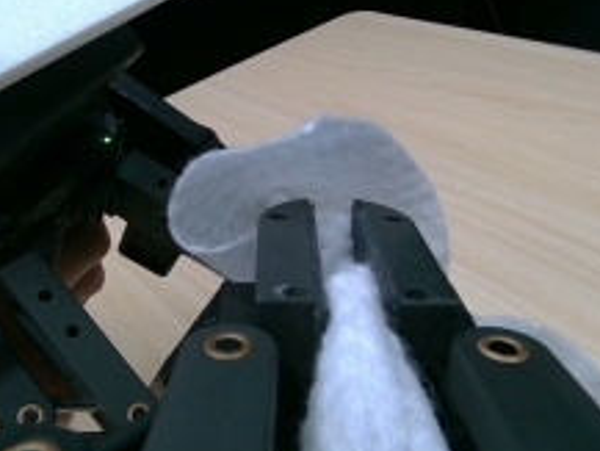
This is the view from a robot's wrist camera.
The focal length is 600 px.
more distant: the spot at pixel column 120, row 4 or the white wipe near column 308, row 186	The white wipe near column 308, row 186.
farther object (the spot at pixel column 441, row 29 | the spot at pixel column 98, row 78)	The spot at pixel column 441, row 29.
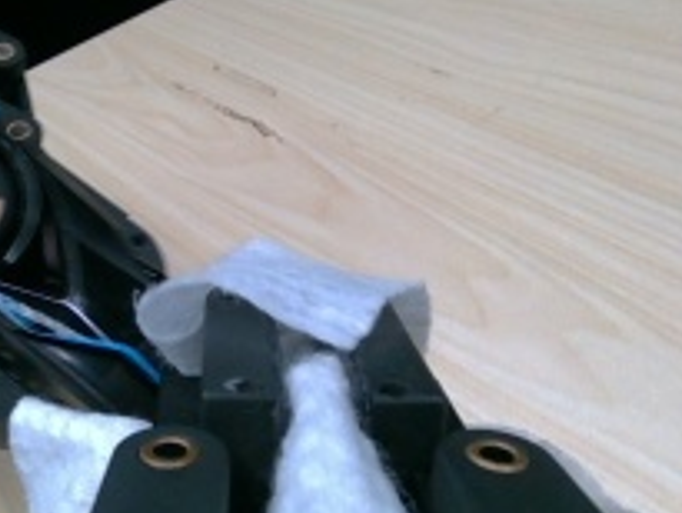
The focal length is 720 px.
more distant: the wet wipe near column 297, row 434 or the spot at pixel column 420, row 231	The spot at pixel column 420, row 231.
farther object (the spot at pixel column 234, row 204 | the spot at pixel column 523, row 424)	The spot at pixel column 234, row 204.
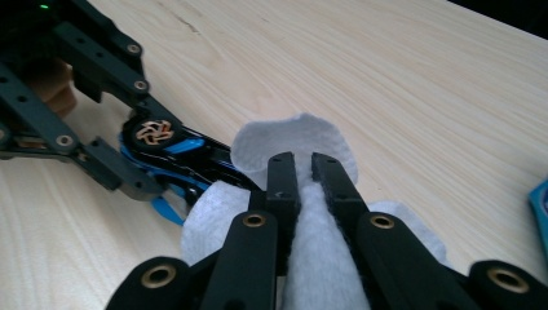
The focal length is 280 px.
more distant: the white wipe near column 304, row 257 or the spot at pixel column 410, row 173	The spot at pixel column 410, row 173.
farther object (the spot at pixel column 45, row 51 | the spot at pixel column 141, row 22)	The spot at pixel column 141, row 22.
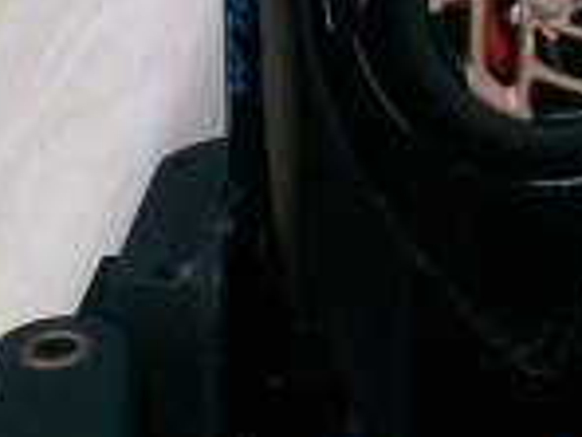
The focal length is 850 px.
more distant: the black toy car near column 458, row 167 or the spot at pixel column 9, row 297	The spot at pixel column 9, row 297.
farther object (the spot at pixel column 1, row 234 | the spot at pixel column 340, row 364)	The spot at pixel column 1, row 234.
